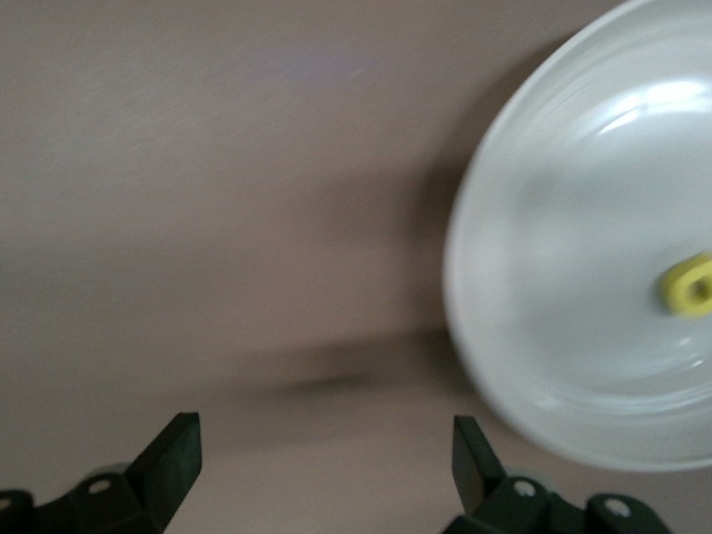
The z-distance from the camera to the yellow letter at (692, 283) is 19 centimetres.
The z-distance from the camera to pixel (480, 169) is 16 centimetres.
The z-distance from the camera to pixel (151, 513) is 11 centimetres.
